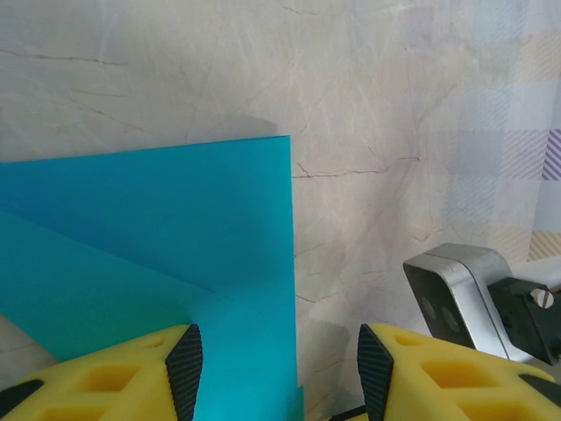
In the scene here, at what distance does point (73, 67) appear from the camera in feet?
0.223

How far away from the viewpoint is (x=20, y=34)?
2.42 inches

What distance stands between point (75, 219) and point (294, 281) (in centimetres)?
7.7

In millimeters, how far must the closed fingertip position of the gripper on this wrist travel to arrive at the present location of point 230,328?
20

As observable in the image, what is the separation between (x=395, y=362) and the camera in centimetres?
6.7

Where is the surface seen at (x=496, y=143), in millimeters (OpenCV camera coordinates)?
(202, -62, 311)

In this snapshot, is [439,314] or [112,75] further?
[439,314]

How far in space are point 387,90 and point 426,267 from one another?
3.23 inches

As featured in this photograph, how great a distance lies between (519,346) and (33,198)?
0.139 m

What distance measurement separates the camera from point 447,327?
12.8cm

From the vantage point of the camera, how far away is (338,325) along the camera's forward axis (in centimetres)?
15.4

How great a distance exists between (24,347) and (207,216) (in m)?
0.049

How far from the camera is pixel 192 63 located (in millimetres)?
86

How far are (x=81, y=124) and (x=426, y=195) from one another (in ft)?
0.623

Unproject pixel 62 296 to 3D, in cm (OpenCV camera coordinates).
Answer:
(-4.4, 1.8, 7.1)

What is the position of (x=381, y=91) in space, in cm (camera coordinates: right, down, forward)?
(4.8, -5.4, 15.4)

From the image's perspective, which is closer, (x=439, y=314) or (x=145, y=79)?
(x=145, y=79)

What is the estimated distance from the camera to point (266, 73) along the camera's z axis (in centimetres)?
10.4

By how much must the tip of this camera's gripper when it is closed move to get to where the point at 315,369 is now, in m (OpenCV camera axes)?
(0.016, 0.031, 0.052)

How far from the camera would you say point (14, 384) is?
0.204ft

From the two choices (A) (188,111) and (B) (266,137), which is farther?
(B) (266,137)

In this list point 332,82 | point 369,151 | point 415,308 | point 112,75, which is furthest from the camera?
point 415,308

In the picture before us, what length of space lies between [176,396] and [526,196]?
535 millimetres

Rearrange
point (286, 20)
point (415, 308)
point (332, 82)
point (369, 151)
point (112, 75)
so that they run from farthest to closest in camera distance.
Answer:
point (415, 308) > point (369, 151) > point (332, 82) > point (286, 20) > point (112, 75)

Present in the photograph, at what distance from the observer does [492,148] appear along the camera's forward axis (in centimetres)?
30.3

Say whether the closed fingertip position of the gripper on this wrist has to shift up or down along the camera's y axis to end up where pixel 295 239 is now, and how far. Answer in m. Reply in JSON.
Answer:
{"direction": "up", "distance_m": 0.025}

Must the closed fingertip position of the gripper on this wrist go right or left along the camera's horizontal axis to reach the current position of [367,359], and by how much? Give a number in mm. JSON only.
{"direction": "right", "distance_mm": 22}
